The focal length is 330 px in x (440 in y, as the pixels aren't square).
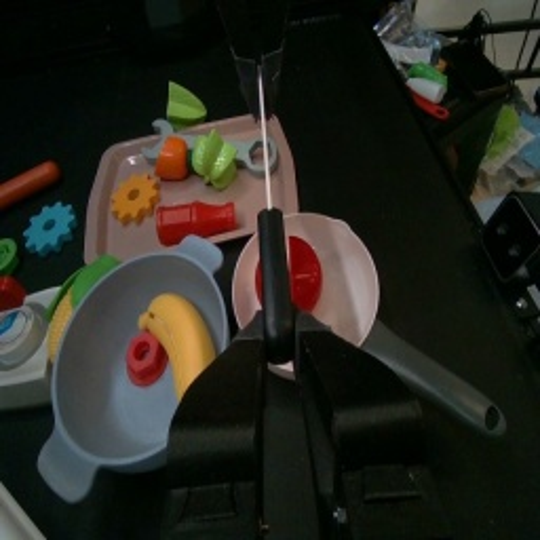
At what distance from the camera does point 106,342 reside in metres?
0.251

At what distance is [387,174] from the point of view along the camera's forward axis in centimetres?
34.5

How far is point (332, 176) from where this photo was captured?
0.350m

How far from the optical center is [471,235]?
0.982 feet

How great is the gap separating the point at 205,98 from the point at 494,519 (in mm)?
432

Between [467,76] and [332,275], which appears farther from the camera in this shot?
[467,76]

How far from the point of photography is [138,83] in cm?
46.5

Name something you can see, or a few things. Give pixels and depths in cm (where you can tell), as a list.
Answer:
- blade (271,233)
- pan (363,264): 26.5 cm

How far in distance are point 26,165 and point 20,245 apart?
0.352 feet

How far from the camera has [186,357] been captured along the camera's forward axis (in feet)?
0.742

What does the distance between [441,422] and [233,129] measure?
0.314 meters

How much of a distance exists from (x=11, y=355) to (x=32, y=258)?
0.377ft

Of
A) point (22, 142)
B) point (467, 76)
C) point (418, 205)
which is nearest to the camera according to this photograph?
point (418, 205)

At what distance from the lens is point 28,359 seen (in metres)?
0.247

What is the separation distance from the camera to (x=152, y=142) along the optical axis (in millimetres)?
388

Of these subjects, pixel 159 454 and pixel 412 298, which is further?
pixel 412 298

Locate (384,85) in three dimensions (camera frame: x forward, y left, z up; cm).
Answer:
(41.6, -14.4, 17.8)

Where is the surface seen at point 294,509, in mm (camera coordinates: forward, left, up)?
(212, -15, -115)
